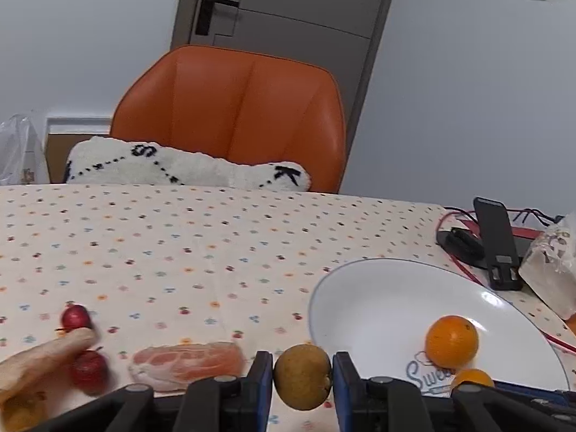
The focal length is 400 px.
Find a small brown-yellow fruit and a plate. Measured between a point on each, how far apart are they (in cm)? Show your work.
Small brown-yellow fruit: at (301, 372), depth ≈ 14.5 cm
Plate: at (373, 308), depth ≈ 32.0 cm
Difference in the image plane ≈ 5.6 cm
Depth difference = 32.0 - 14.5 = 17.5 cm
Total distance = √(difference in the image plane² + depth difference²) = √(5.6² + 17.5²) = 18.4 cm
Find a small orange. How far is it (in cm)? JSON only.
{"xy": [451, 338], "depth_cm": 27.3}
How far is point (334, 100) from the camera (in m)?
0.726
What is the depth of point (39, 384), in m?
0.197
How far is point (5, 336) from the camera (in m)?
0.214
